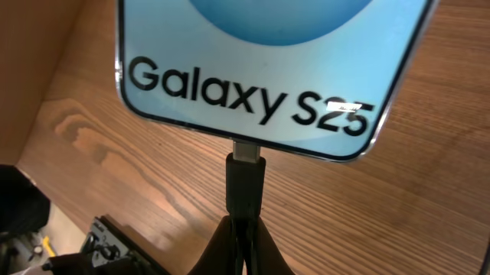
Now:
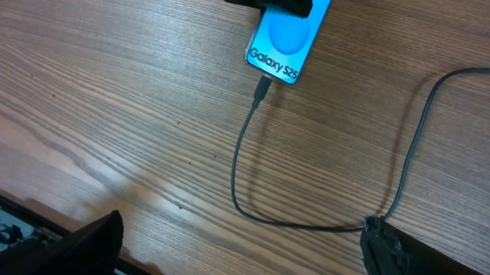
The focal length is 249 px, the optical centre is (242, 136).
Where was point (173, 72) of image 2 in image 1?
hidden
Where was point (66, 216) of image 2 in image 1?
[152, 244]
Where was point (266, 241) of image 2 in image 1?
out of view
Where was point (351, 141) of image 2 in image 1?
[418, 202]
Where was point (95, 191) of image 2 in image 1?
[178, 225]
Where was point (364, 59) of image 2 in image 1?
[428, 127]
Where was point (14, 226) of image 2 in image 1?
[114, 246]
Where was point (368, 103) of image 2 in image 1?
[435, 166]
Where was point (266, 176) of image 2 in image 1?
[331, 227]
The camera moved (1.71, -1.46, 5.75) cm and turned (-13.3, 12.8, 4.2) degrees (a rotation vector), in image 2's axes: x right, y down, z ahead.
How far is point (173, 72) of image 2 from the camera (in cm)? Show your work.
Same point in image 1: hidden, so can't triangulate
Estimated depth ≈ 31.5 cm
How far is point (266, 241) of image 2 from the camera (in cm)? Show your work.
Same point in image 1: out of view, so can't triangulate
Estimated depth ≈ 30.2 cm
